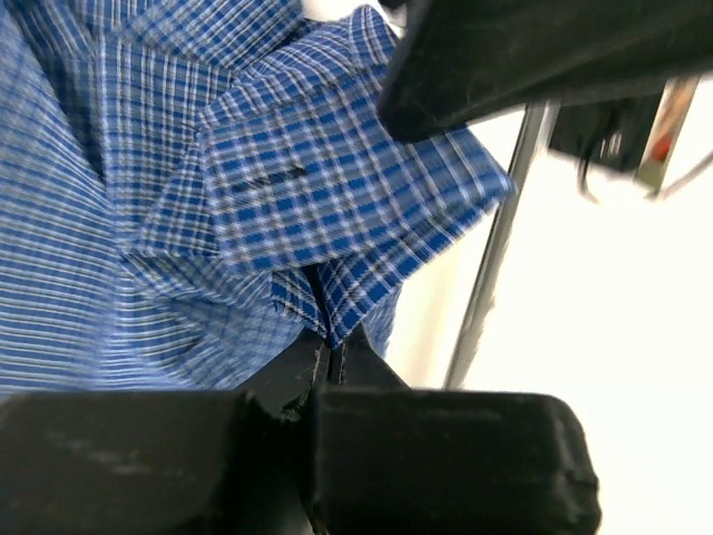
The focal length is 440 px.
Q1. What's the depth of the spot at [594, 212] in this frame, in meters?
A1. That's 0.315 meters.

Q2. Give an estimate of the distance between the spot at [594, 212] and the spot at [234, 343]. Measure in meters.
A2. It comes to 0.264 meters.

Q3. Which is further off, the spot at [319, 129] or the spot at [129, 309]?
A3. The more distant is the spot at [129, 309].

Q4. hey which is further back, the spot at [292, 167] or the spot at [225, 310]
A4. The spot at [225, 310], I'd say.

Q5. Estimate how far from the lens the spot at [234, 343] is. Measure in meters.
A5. Close to 0.238 meters.

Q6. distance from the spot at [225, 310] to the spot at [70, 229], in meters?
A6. Looks like 0.084 meters.

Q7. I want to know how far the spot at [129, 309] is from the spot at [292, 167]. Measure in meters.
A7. roughly 0.136 meters

